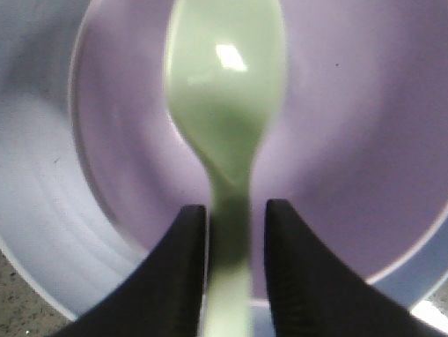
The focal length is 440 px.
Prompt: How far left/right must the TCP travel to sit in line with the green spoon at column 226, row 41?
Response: left 0.002 m

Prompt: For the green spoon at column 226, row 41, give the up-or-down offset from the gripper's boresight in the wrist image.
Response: up 0.047 m

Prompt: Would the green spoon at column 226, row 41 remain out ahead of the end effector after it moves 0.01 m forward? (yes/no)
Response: yes

